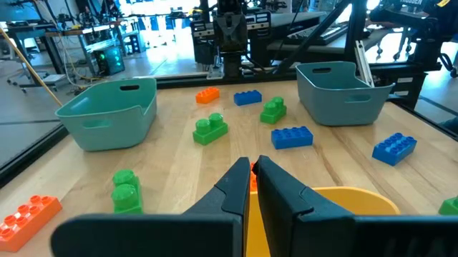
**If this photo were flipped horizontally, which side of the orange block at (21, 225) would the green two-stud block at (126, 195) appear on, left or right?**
left

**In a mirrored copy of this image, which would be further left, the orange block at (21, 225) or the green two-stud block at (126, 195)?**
the green two-stud block

